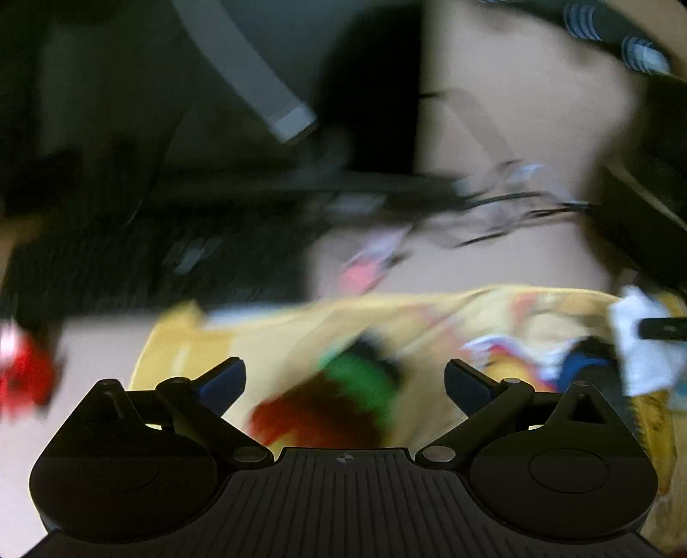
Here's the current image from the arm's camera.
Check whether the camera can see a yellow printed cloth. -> yep
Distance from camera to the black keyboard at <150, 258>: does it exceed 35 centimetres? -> nope
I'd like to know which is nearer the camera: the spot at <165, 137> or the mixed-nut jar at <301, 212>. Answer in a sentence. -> No mixed-nut jar in view, so I can't say.
